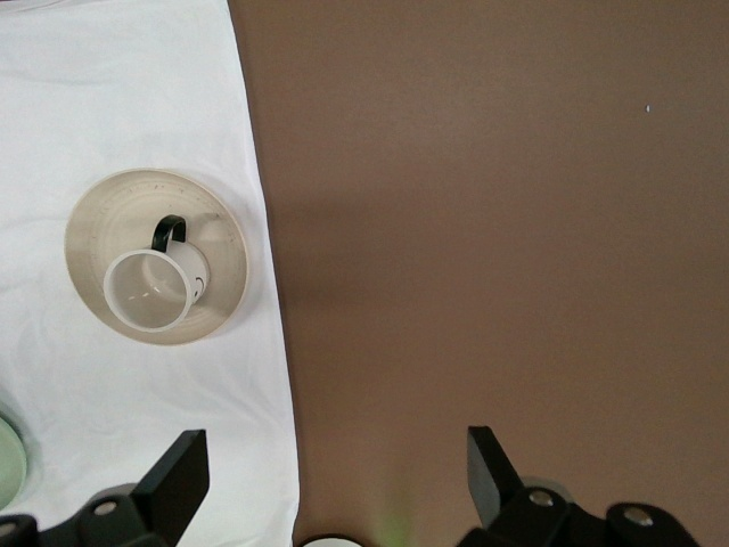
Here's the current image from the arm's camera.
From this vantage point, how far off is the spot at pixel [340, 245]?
About 569 mm.

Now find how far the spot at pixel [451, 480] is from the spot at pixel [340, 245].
About 400 mm.

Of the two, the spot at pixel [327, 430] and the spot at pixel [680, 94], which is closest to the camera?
The spot at pixel [680, 94].

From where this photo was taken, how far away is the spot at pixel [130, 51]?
About 503 mm.

